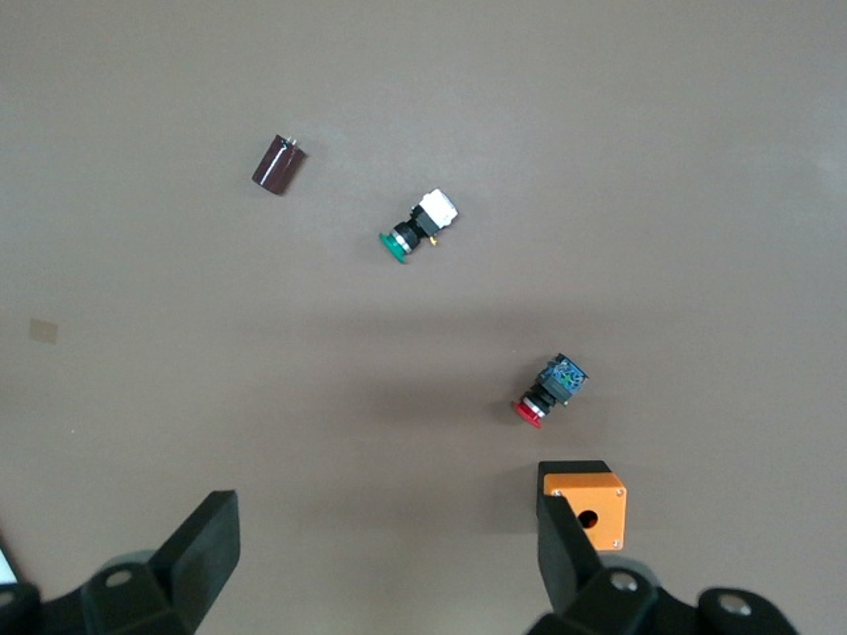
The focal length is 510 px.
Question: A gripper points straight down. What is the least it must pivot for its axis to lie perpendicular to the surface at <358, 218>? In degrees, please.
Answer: 0°

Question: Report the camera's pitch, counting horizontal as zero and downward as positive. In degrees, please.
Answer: 80°

